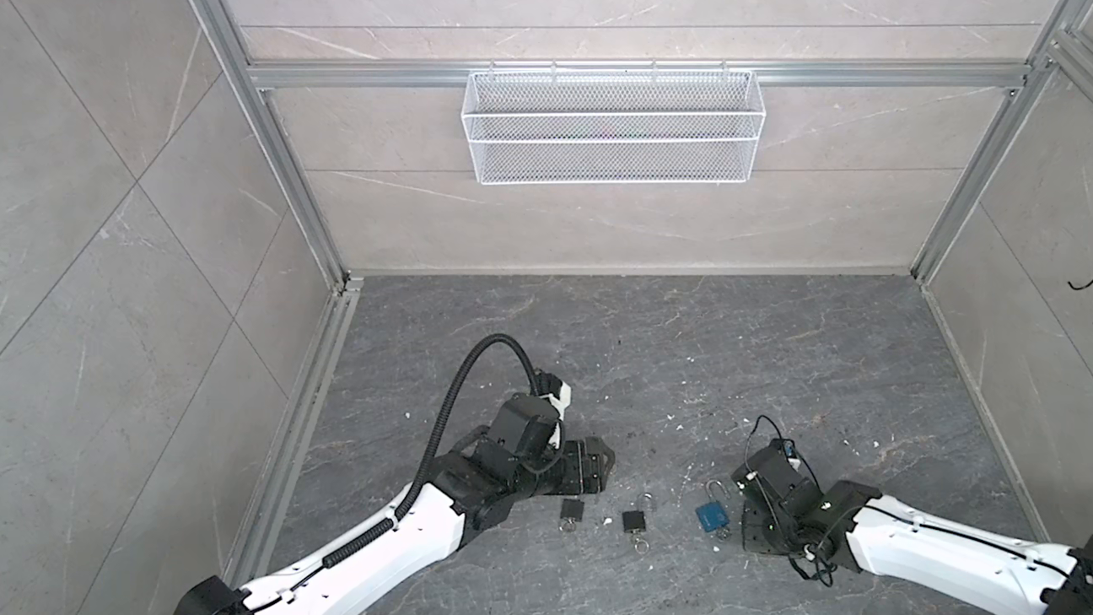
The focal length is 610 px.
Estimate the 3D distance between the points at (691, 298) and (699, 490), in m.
0.399
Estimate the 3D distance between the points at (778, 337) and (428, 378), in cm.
63.6
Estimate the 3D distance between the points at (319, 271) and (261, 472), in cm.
41.1
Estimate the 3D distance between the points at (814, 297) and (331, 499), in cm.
92.5
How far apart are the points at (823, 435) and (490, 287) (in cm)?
66.9
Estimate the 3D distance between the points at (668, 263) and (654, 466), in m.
0.457
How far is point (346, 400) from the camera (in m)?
1.049
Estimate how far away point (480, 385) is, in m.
1.062
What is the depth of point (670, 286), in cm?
121.5
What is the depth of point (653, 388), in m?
1.059
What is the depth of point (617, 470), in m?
0.964
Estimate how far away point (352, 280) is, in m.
1.275
